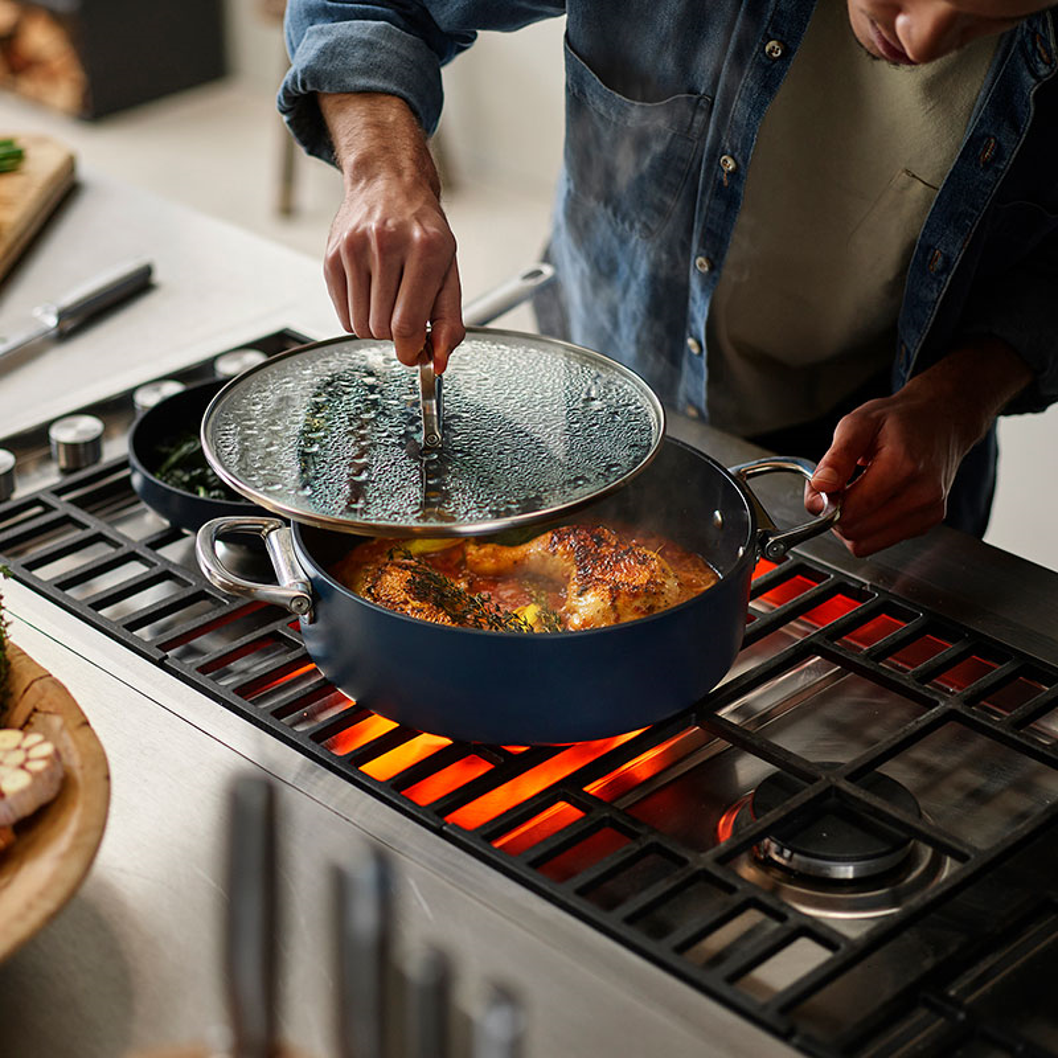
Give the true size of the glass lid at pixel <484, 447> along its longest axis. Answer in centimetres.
28.4 cm
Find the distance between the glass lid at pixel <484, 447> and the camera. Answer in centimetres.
139.3 cm
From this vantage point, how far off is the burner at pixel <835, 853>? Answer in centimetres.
129.5 cm
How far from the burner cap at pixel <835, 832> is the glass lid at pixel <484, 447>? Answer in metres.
0.314 m
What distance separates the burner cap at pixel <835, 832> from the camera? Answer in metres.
1.317 m
